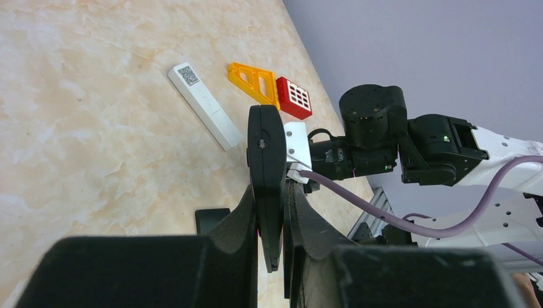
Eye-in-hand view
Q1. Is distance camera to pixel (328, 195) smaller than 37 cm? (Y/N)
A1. N

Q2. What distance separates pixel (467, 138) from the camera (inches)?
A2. 13.1 in

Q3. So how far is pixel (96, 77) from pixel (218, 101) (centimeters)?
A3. 18.8 cm

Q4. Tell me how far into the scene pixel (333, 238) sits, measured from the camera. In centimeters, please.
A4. 8.4 cm

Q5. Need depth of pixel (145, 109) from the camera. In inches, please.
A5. 14.6 in

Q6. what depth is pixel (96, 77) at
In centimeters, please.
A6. 33.5 cm

